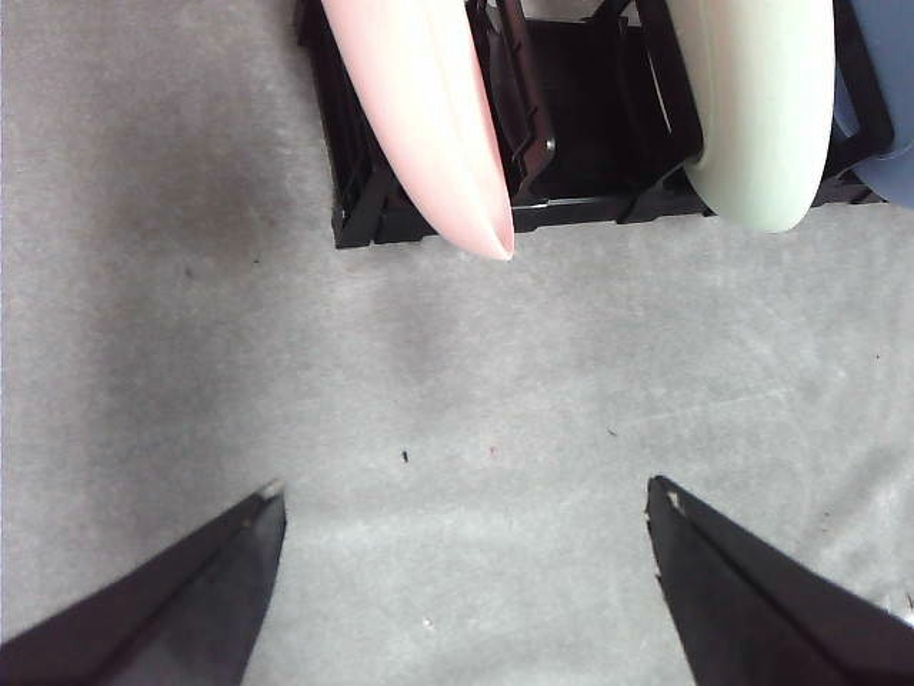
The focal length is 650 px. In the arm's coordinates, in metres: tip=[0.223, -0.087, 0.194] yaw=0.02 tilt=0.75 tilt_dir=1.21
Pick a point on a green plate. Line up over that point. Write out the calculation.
Green plate: pixel (759, 100)
Going straight down, the gripper lands at: (340, 536)
Error right in the image ≈ 0.120 m
Error up in the image ≈ 0.144 m
Image right, in the arm's axes = (cos(yaw), sin(yaw)) = (cos(0.02), sin(0.02)) = (1.000, 0.020)
Image up, in the arm's axes = (-sin(yaw), cos(yaw)) = (-0.020, 1.000)
Move = error right × image right + error up × image up = 0.120 × (1.000, 0.020) + 0.144 × (-0.020, 1.000) = (0.117, 0.146) m
Goal = tip + move = (0.223, -0.087) + (0.117, 0.146) = (0.340, 0.059) m
Length of the move = √(0.117² + 0.146²) = 0.187 m
Lined up to begin with (within 0.02 m)? 0.187 ≥ 0.02, so no
